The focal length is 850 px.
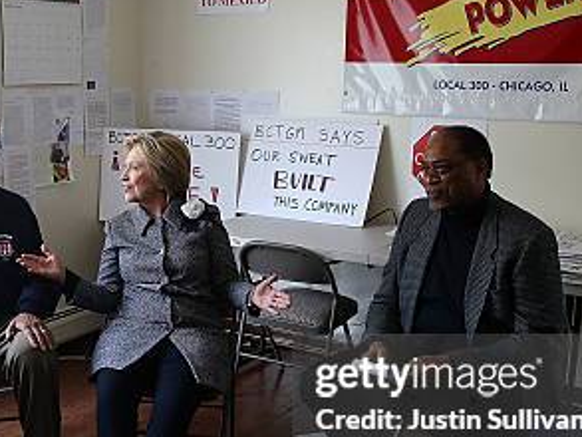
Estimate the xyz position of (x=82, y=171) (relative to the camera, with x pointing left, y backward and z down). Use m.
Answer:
(1.12, -4.48, -0.25)

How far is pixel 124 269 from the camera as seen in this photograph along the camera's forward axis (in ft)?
9.39

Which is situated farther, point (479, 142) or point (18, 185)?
point (18, 185)

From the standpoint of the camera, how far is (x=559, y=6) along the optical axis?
3.74m

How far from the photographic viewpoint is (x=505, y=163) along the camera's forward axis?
3945 mm

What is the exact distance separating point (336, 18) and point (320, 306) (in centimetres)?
149

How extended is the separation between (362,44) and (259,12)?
61 cm

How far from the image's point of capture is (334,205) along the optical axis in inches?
166

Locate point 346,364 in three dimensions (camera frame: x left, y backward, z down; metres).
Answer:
(-0.18, -2.77, 0.47)

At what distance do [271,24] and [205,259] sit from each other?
1947 millimetres

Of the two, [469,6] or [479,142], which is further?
[469,6]

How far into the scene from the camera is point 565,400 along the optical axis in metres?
2.82

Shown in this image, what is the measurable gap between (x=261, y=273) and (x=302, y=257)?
0.84ft

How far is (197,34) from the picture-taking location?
4648 millimetres

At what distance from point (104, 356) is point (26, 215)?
0.66 metres

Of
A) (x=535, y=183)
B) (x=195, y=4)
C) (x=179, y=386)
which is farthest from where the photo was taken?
(x=195, y=4)

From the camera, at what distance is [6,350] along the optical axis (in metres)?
2.68

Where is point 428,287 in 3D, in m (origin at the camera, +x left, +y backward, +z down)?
(-0.43, -2.74, 0.22)

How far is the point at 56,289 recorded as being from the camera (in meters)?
2.91

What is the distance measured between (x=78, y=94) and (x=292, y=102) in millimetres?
1113

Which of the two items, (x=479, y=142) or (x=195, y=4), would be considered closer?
(x=479, y=142)

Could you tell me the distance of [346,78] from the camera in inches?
166

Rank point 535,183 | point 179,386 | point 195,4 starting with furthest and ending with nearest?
point 195,4 > point 535,183 > point 179,386
